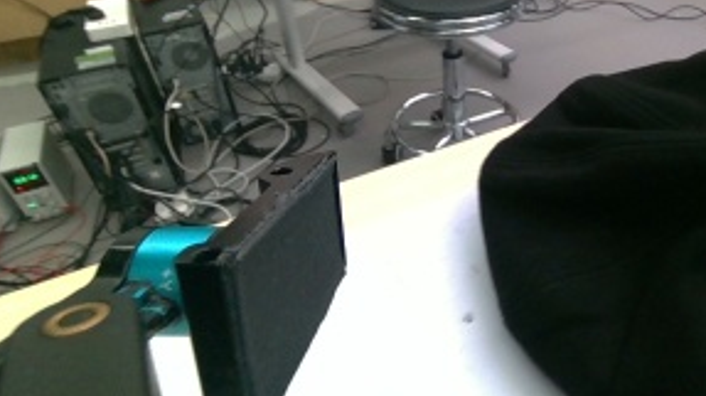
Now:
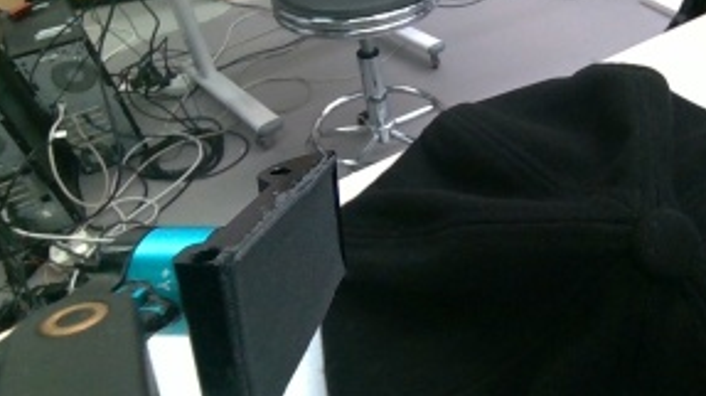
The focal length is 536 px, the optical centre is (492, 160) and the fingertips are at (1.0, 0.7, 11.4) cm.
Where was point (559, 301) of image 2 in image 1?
[690, 198]
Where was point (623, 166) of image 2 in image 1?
out of view
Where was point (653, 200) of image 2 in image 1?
out of view
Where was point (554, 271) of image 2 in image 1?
[689, 175]
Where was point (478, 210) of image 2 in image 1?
[625, 137]
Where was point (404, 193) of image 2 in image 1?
[556, 130]
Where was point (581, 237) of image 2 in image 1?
out of view
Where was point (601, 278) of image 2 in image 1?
out of view
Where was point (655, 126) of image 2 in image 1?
out of view
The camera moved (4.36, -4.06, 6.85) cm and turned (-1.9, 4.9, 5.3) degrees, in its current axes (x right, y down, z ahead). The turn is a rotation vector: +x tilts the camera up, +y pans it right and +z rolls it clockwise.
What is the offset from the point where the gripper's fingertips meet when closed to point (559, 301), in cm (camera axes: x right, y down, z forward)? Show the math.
Same point in image 1: (690, 198)
Lens distortion: small
Corrected for the turn = (690, 198) rotated by (1.9, -4.9, -5.3) degrees = (641, 164)
Disparity in y = 164 - 301 = -137 px
Pixels from centre = 164 - 160 = 4 px
Depth = (focal length * move down - pixels from centre * move ahead) / disparity = (536 * (-4.06) - 4 * 6.85) / (-137) = (-2176.16 - 27.4) / (-137) = -2203.56 / (-137) = 16.1 cm
Right of the camera = (x - centre x) * depth / focal length = (559 - 492) * 16.1 / 536 = 2.0 cm
Down from the camera = (y - centre y) * depth / focal length = (301 - 160) * 16.1 / 536 = 4.2 cm
From the fingertips = (right, down, depth) - fingertips = (2.0, 4.2, 16.1) - (1.0, 0.7, 11.4) = (1.0, 3.5, 4.7) cm
Between the fingers? no
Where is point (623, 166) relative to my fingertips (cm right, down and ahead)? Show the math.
Same point in image 1: out of view, so can't triangulate
Estimated depth ≈ 17.7 cm
Right of the camera = (x - centre x) * depth / focal length = (623 - 492) * 17.7 / 536 = 4.3 cm
Down from the camera = (y - centre y) * depth / focal length = (166 - 160) * 17.7 / 536 = 0.2 cm
From the fingertips = (right, down, depth) - fingertips = (4.3, 0.2, 17.7) - (1.0, 0.7, 11.4) = (3.3, -0.5, 6.3) cm
Between the fingers? no
